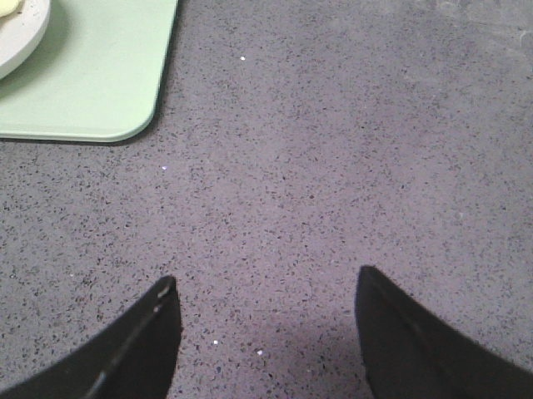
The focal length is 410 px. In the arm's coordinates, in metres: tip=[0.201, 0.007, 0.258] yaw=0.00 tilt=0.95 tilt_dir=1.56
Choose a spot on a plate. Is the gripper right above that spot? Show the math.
Plate: pixel (22, 28)
Going straight down, the gripper lands at: (272, 387)
Gap right in the picture: about -0.222 m
Gap up in the picture: about 0.298 m
Picture right, in the arm's axes = (cos(yaw), sin(yaw)) = (cos(0.00), sin(0.00)) = (1.000, 0.000)
Picture up, in the arm's axes = (-sin(yaw), cos(yaw)) = (0.000, 1.000)
Move = gap right * picture right + gap up * picture up = -0.222 * (1.000, 0.000) + 0.298 * (0.000, 1.000) = (-0.222, 0.298) m
New position = tip + move = (0.201, 0.007) + (-0.222, 0.298) = (-0.021, 0.305) m
Distance to move = sqrt((-0.222)^2 + 0.298^2) = 0.372 m
Lined up (within 0.02 m)? 0.372 >= 0.02, so no
